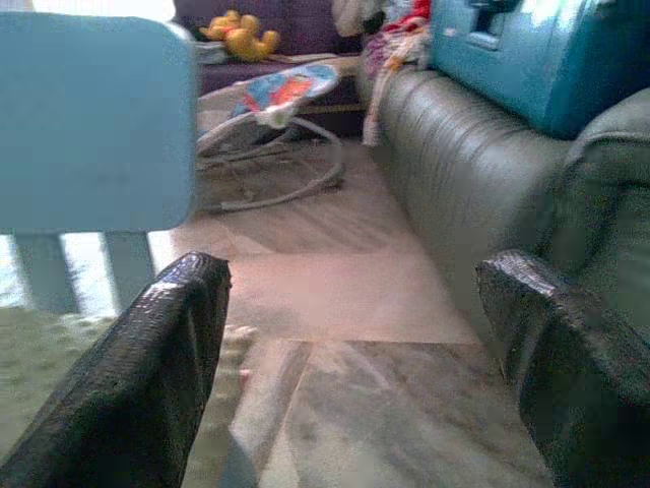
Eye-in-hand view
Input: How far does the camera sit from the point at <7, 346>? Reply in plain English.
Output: It's roughly 310mm from the lens.
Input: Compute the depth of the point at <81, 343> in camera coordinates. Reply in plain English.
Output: It's about 312mm away.
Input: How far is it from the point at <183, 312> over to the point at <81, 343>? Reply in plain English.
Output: They're about 299mm apart.
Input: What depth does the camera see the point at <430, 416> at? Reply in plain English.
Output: It's roughly 705mm from the lens.
